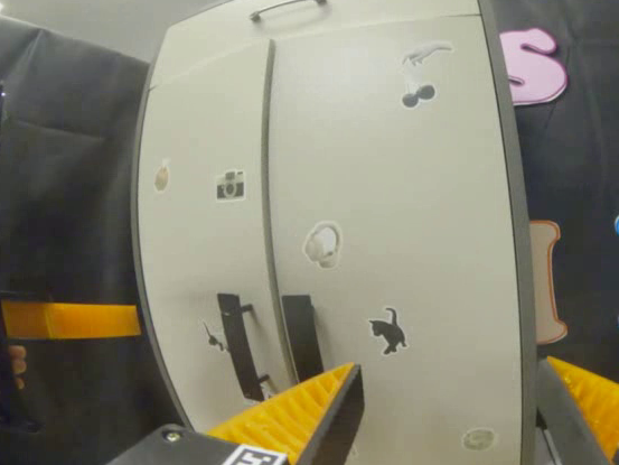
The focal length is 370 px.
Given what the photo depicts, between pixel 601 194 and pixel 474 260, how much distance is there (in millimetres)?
430

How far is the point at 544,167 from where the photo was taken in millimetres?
554

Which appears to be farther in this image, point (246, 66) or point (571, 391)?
point (246, 66)

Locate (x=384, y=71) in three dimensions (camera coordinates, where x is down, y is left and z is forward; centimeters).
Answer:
(-19.6, -6.9, 34.5)

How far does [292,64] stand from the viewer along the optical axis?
39.3 centimetres

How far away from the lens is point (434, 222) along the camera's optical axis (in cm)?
32.3

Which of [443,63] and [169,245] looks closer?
[443,63]

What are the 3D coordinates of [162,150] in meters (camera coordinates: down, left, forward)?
(-0.120, 0.215, 0.467)

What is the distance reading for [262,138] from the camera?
1.296ft

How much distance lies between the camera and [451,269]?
31.8cm

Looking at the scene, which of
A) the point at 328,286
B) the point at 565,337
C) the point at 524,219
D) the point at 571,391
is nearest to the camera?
the point at 571,391

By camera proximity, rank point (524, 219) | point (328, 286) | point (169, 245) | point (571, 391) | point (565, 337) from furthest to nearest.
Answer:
point (565, 337)
point (169, 245)
point (328, 286)
point (524, 219)
point (571, 391)

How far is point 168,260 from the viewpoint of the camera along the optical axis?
1.513 feet

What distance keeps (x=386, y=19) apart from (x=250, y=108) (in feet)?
0.65

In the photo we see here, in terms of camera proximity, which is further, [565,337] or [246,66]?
[565,337]

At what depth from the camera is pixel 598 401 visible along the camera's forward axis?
77 millimetres

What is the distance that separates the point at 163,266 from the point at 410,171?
1.146 feet

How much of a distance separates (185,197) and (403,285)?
11.59 inches

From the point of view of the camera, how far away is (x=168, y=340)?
0.48 metres

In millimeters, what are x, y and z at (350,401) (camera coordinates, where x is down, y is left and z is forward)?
(75, -11, 127)

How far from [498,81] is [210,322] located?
0.45 meters

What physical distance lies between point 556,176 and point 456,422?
0.53 meters

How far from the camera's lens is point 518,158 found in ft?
0.95
